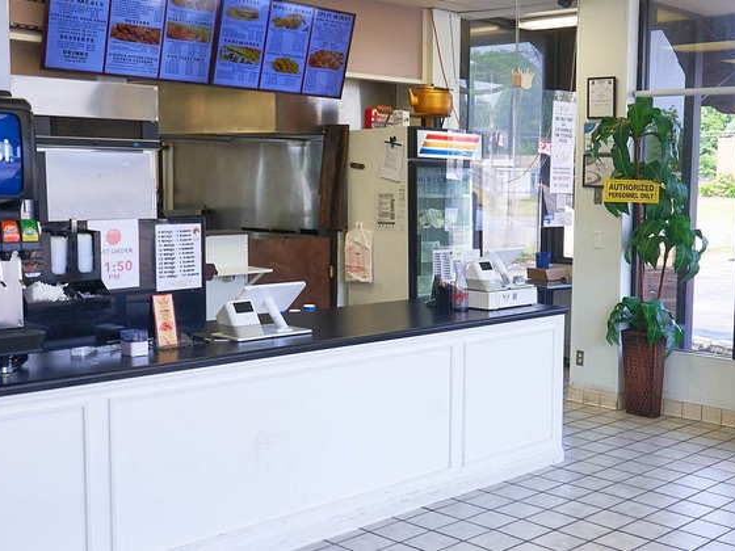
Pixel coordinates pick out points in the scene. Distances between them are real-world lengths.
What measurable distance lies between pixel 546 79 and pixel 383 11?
7.58 ft

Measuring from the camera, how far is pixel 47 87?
4212mm

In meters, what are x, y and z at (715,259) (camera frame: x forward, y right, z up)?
(6.37, 2.31, 0.11)

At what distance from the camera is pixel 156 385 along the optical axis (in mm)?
3514

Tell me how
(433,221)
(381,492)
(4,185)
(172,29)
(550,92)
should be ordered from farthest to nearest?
(550,92) > (433,221) > (172,29) > (381,492) > (4,185)

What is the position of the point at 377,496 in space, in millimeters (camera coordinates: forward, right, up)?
(4367, 45, -1022)

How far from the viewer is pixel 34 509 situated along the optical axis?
3.20m

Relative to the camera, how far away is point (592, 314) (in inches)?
265

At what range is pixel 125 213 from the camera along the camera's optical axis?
153 inches

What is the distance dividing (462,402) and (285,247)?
9.57 feet

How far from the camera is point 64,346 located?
3.70m

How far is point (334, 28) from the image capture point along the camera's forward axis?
659 cm

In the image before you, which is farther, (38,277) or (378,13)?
(378,13)

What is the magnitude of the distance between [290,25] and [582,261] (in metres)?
2.61

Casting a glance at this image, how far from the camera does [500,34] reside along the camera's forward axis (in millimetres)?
8624

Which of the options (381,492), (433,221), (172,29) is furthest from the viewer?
(433,221)

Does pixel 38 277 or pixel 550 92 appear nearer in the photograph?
pixel 38 277

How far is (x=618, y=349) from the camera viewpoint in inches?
260

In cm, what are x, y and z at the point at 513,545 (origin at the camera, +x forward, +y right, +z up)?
(408, 63, -116)

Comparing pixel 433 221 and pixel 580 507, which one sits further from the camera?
pixel 433 221

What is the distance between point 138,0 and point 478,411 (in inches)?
121

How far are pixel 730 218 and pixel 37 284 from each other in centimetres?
455

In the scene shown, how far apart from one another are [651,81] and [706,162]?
26.0 inches
